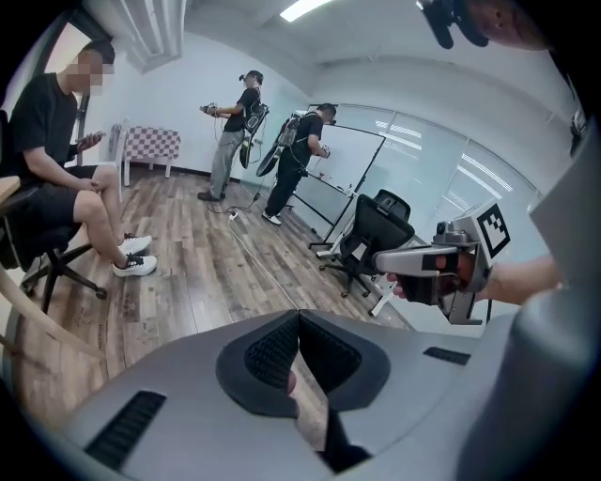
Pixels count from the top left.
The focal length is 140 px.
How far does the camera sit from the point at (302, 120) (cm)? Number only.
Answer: 128.7
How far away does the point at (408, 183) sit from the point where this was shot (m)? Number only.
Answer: 1.420
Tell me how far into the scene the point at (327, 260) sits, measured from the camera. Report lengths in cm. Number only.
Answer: 180.3
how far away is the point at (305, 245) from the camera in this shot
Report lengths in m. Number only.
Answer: 1.904
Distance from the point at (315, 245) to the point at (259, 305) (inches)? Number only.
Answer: 50.4
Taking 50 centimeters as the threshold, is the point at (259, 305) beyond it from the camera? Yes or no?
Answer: Yes.
